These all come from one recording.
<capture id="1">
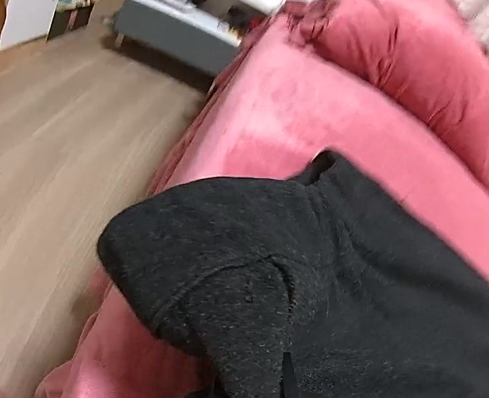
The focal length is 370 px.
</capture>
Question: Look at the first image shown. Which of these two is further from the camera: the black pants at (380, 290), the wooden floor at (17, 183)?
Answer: The wooden floor

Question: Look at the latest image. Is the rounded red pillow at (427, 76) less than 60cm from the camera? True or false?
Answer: False

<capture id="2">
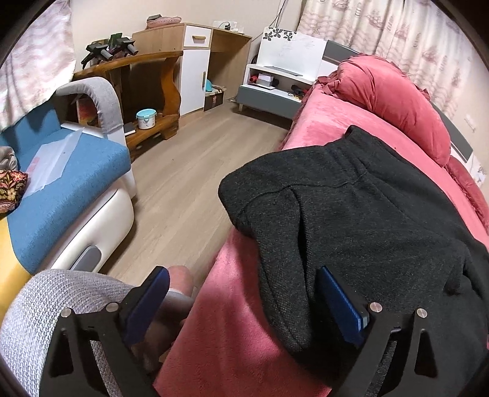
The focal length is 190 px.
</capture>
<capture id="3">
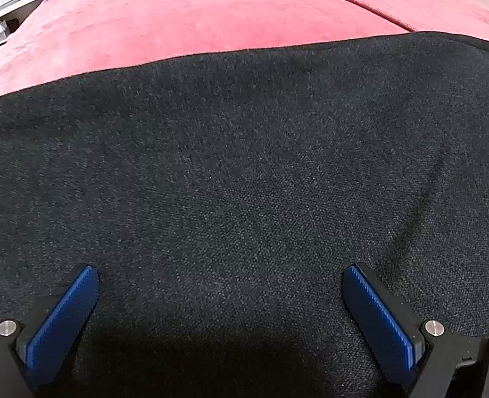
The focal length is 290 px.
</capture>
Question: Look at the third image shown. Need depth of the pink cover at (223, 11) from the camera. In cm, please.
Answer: 26.9cm

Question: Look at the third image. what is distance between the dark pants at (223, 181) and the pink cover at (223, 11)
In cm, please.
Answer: 24.4cm

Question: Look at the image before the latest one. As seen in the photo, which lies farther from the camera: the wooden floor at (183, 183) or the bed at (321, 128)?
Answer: The wooden floor

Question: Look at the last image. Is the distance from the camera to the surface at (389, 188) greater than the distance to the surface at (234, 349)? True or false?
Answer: True

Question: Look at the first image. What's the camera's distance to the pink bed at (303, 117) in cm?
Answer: 49.5cm

